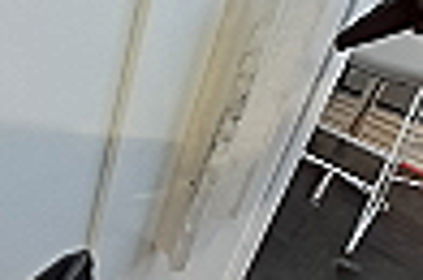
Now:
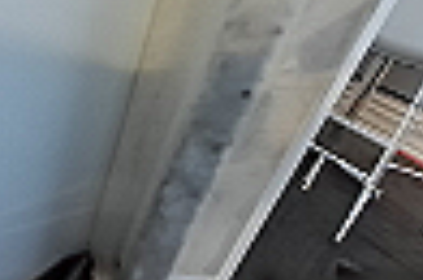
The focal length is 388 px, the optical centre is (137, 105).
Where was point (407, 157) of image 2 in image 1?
[412, 169]
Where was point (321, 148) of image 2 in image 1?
[327, 165]
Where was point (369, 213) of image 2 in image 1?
[378, 225]
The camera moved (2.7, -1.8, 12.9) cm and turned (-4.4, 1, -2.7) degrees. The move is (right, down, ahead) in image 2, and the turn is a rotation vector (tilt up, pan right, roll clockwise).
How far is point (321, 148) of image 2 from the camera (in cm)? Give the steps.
In image 1: (327, 165)
Lens distortion: small
With the camera's turn undone = (327, 165) rotated by (4.4, -1, 2.7) degrees = (315, 143)
Parallax in x = 315 − 321 = -6 px, too small to triangulate
Depth by eye ≈ 217.5 cm
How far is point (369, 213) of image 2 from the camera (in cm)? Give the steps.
In image 1: (378, 225)
Lens distortion: small
With the camera's turn undone = (378, 225) rotated by (4.4, -1, 2.7) degrees = (359, 203)
Parallax in x = 359 − 369 = -10 px
Pixels from centre = 359 − 137 = 222 px
Depth = (focal length × move right − pixels from centre × move ahead) / parallax = (388 × 2.7 − 222 × 12.9) / (-10) = (1047.6 − 2863.8) / (-10) = -1816.2 / (-10) = 181.6 cm
